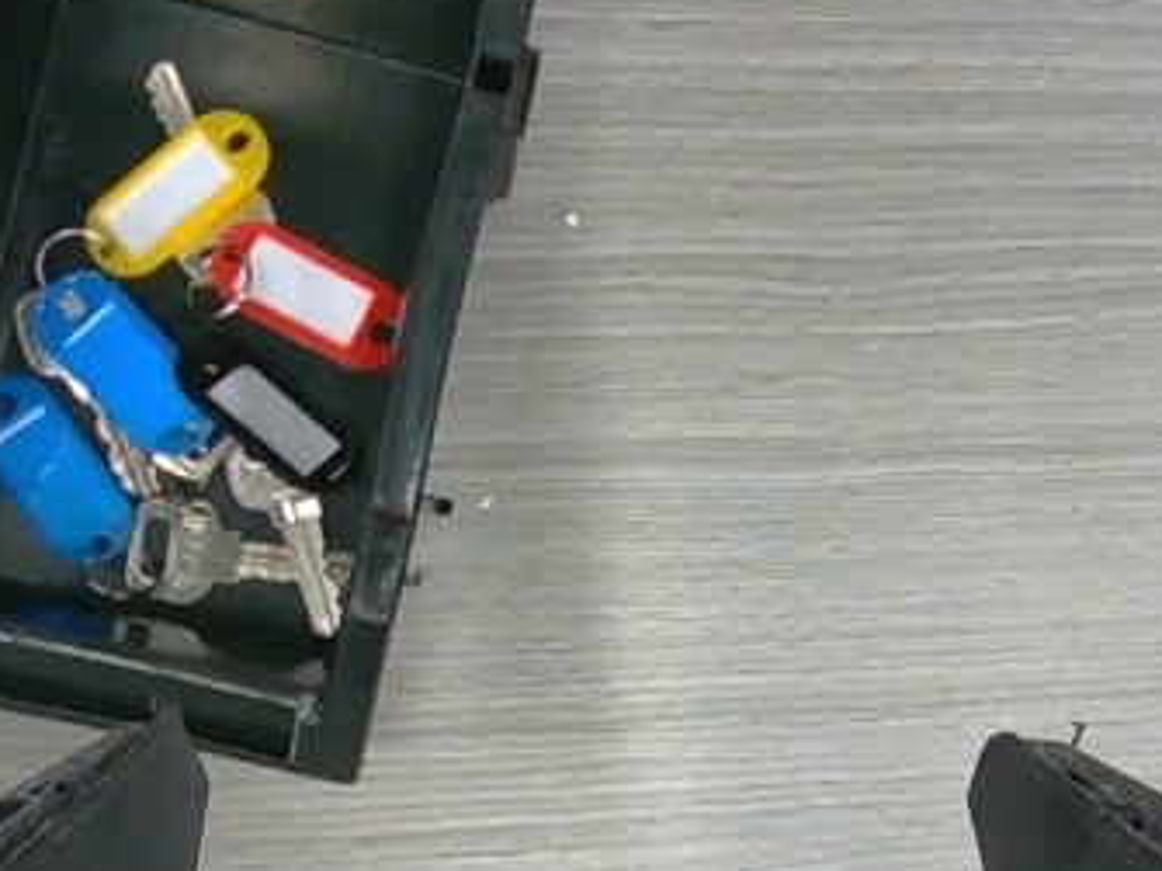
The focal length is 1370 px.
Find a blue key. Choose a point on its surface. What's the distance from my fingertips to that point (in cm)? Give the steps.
Where the fingertips would meet: pixel (600, 761), depth ≈ 14.9 cm
Blue key: pixel (22, 432), depth ≈ 31.0 cm
Ahead = object depth - fingertip depth = 31.0 - 14.9 = 16.1 cm
Right of the fingertips ≈ -13.6 cm
Down from the fingertips ≈ -5.5 cm
Distance = sqrt(ahead^2 + right^2 + down^2) = sqrt(16.1^2 + (-13.6)^2 + (-5.5)^2) = 21.8 cm
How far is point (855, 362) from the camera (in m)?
0.346
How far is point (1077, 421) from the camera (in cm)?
35.5
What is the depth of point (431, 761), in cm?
33.3
